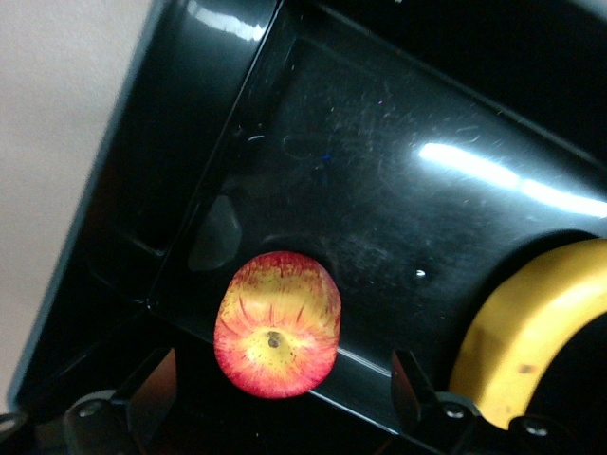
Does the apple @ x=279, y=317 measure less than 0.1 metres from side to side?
yes
